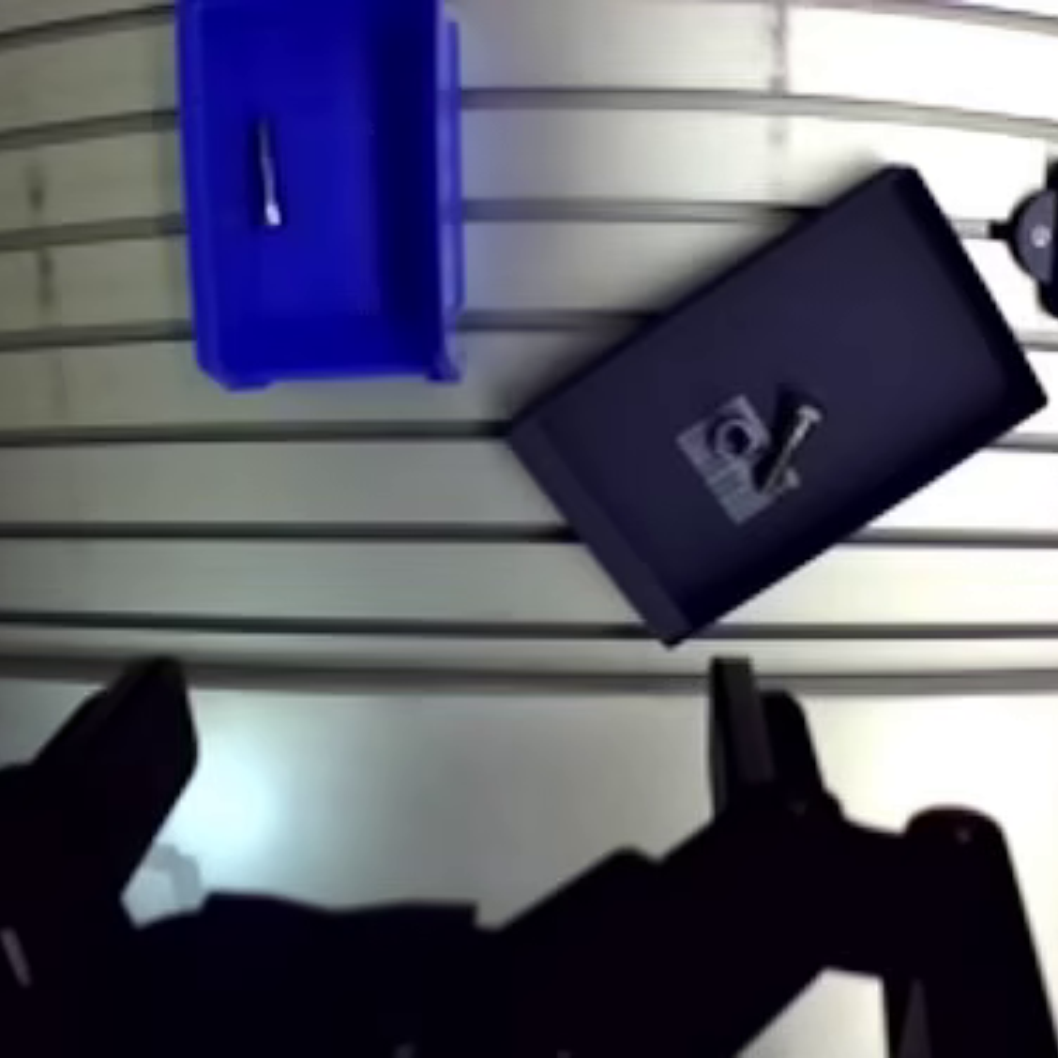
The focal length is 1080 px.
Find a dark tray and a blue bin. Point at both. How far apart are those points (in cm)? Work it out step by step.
Dark tray: pixel (848, 322), depth ≈ 46.7 cm
Blue bin: pixel (322, 181), depth ≈ 43.7 cm
Offset in the image plane ≈ 23.9 cm
Depth offset = 46.7 - 43.7 = 3.0 cm
Total distance = sqrt(offset in the image plane^2 + depth offset^2) = sqrt(23.9^2 + 3.0^2) = 24.1 cm
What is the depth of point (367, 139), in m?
0.43
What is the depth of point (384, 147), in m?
0.43
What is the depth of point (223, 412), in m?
0.48
